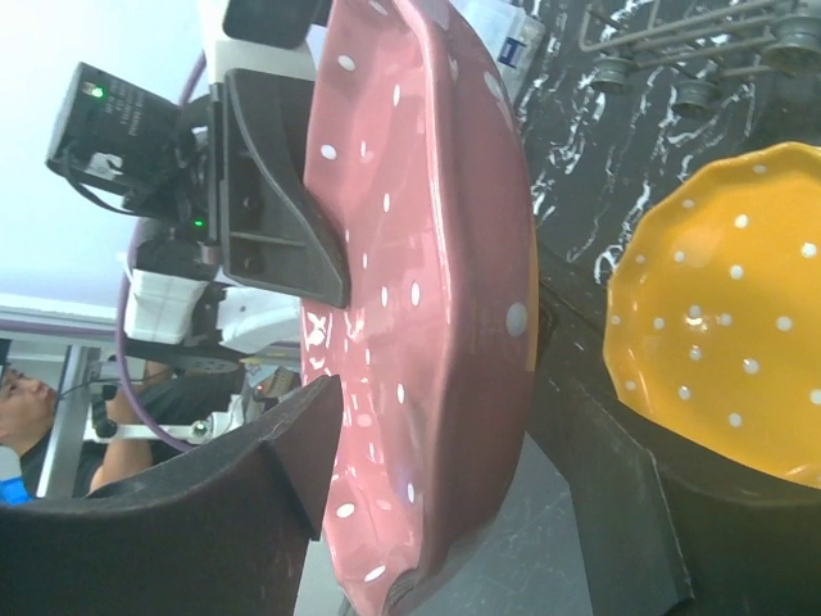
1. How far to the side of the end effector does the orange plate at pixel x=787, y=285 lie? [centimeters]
The TCP must translate sideways to align with the orange plate at pixel x=787, y=285, by 18.4cm right.
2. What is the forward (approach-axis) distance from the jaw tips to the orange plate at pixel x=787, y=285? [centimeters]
Along the gripper's pointing direction, the orange plate at pixel x=787, y=285 lies ahead of the fingertips by 12.3cm.
